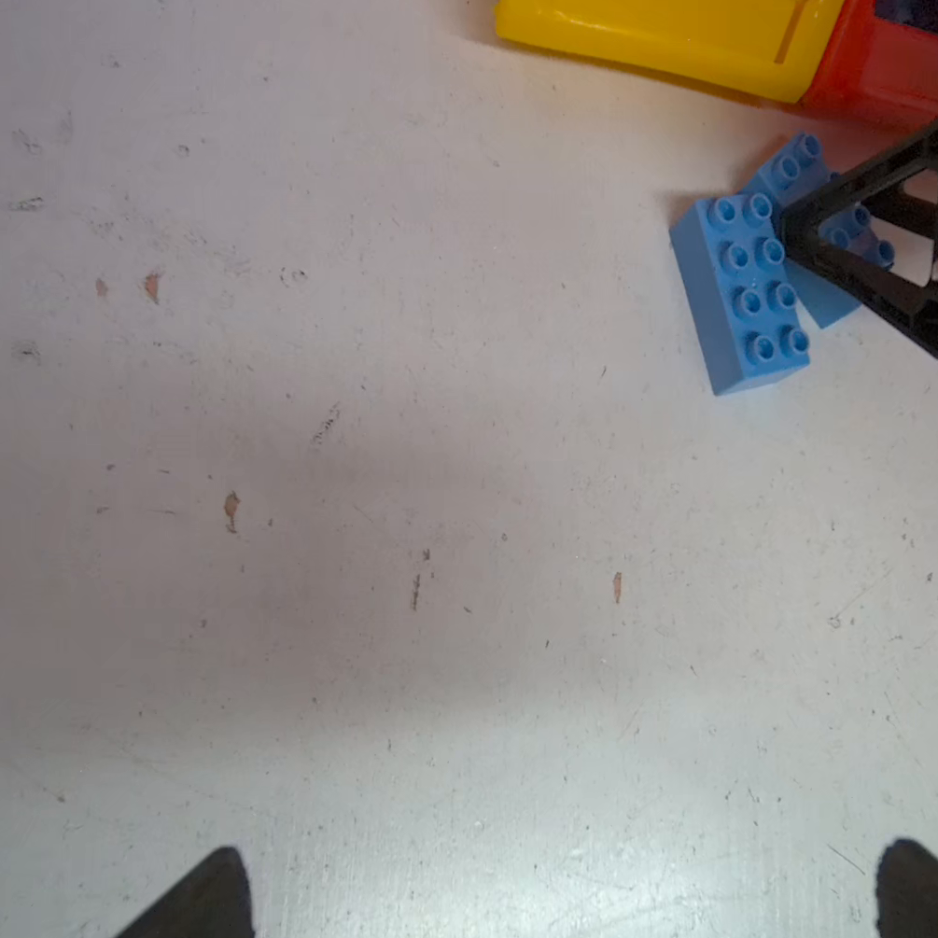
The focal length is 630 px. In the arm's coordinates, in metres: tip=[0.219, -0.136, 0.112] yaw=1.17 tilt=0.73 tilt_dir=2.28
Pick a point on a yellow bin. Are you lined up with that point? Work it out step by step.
Yellow bin: at (732, 34)
Spot straight below the gripper: (428, 767)
Error right in the image ~ 0.091 m
Error up in the image ~ 0.231 m
Image right, in the arm's axes = (cos(yaw), sin(yaw)) = (cos(1.17), sin(1.17)) = (0.390, 0.921)
Image up, in the arm's axes = (-sin(yaw), cos(yaw)) = (-0.921, 0.390)
Move = error right * image right + error up * image up = 0.091 * (0.390, 0.921) + 0.231 * (-0.921, 0.390) = (-0.177, 0.174) m
New position = tip + move = (0.219, -0.136) + (-0.177, 0.174) = (0.042, 0.038) m
Length of the move = sqrt((-0.177)**2 + 0.174**2) = 0.248 m
Lined up (within 0.02 m)? 0.248 >= 0.02, so no
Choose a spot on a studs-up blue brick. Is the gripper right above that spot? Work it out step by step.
Studs-up blue brick: at (726, 247)
Spot straight below the gripper: (428, 767)
Error right in the image ~ 0.097 m
Error up in the image ~ 0.165 m
Image right, in the arm's axes = (cos(yaw), sin(yaw)) = (cos(1.17), sin(1.17)) = (0.390, 0.921)
Image up, in the arm's axes = (-sin(yaw), cos(yaw)) = (-0.921, 0.390)
Move = error right * image right + error up * image up = 0.097 * (0.390, 0.921) + 0.165 * (-0.921, 0.390) = (-0.114, 0.154) m
New position = tip + move = (0.219, -0.136) + (-0.114, 0.154) = (0.105, 0.018) m
Length of the move = sqrt((-0.114)**2 + 0.154**2) = 0.192 m
Lined up (within 0.02 m)? 0.192 >= 0.02, so no
